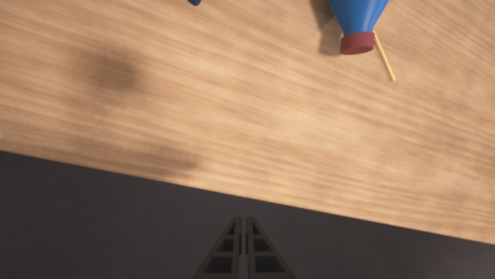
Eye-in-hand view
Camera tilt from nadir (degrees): 16
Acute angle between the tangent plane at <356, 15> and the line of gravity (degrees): 37
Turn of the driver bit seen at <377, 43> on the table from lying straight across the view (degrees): 54
